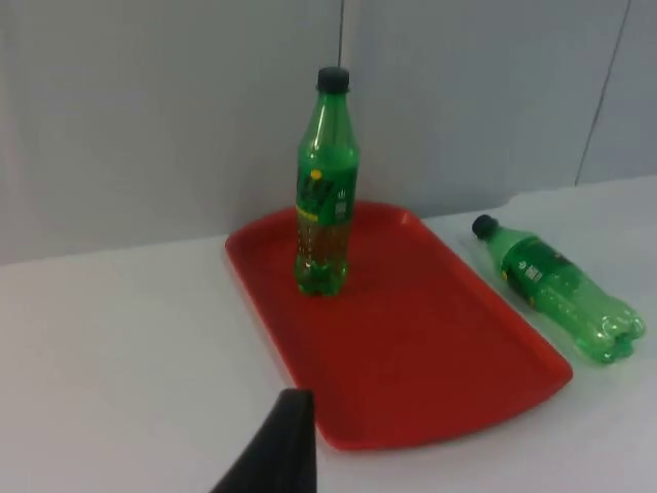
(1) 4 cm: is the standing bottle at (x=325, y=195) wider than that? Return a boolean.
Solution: true
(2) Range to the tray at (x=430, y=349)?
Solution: 62.0 cm
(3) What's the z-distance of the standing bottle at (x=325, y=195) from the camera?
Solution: 60.0 cm
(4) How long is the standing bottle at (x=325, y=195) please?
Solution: 23.7 cm
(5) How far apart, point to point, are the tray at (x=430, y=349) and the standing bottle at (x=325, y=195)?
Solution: 18.3 cm
